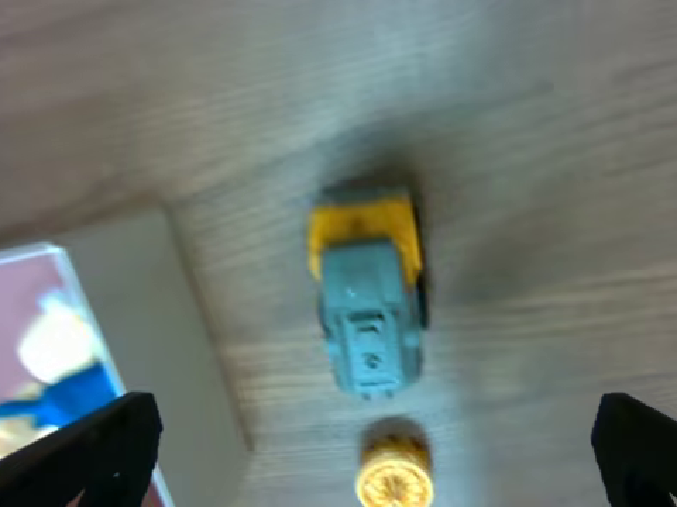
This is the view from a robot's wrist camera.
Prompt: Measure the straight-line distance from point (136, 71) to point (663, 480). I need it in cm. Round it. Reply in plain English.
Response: About 30 cm, straight-line.

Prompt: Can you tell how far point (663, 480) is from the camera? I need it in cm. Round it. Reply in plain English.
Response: Estimated at 7 cm.

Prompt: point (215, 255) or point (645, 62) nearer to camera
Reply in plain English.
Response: Point (645, 62) sits closer.

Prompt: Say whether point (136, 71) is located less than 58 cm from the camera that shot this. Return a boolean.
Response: true

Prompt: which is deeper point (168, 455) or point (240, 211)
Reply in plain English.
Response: Point (240, 211), by depth.

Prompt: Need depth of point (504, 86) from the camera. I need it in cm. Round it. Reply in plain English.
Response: Depth: 24 cm.

